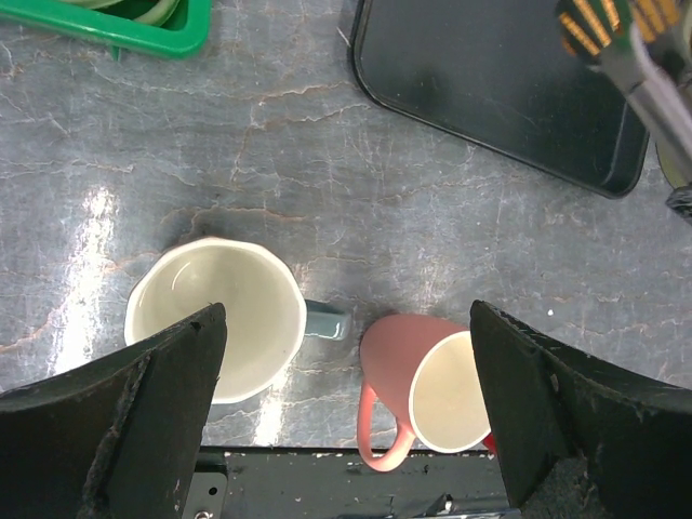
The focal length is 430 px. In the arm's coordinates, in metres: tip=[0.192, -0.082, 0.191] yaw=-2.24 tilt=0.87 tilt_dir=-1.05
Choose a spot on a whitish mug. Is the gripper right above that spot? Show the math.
Whitish mug: pixel (243, 297)
Spot straight below the gripper: (291, 290)
Offset right in the picture ~ -0.013 m
Offset up in the picture ~ -0.013 m
Picture right, in the arm's axes = (cos(yaw), sin(yaw)) = (cos(-2.24), sin(-2.24)) = (-0.620, -0.784)
Picture up, in the arm's axes = (-sin(yaw), cos(yaw)) = (0.784, -0.620)
Move = offset right * picture right + offset up * picture up = -0.013 * (-0.620, -0.784) + (-0.013) * (0.784, -0.620) = (-0.002, 0.018) m
Goal = tip + move = (0.192, -0.082) + (-0.002, 0.018) = (0.190, -0.064) m
Length of the move = sqrt((-0.002)**2 + 0.018**2) = 0.018 m
Lined up (within 0.02 m)? 0.018 < 0.02, so yes
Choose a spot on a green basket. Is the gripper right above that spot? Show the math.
Green basket: pixel (119, 32)
Spot straight below the gripper: (291, 290)
Offset right in the picture ~ -0.076 m
Offset up in the picture ~ 0.133 m
Picture right, in the arm's axes = (cos(yaw), sin(yaw)) = (cos(-2.24), sin(-2.24)) = (-0.620, -0.784)
Picture up, in the arm's axes = (-sin(yaw), cos(yaw)) = (0.784, -0.620)
Move = offset right * picture right + offset up * picture up = -0.076 * (-0.620, -0.784) + 0.133 * (0.784, -0.620) = (0.151, -0.023) m
Goal = tip + move = (0.192, -0.082) + (0.151, -0.023) = (0.343, -0.105) m
Length of the move = sqrt(0.151**2 + (-0.023)**2) = 0.153 m
Lined up (within 0.02 m)? 0.153 >= 0.02, so no
